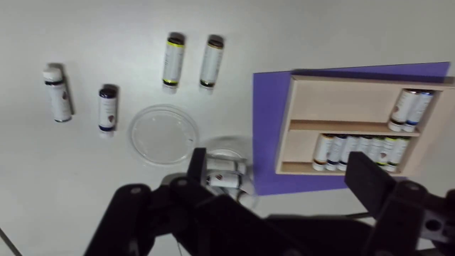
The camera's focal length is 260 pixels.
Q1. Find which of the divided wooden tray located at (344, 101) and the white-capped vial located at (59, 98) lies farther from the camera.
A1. The divided wooden tray is more distant.

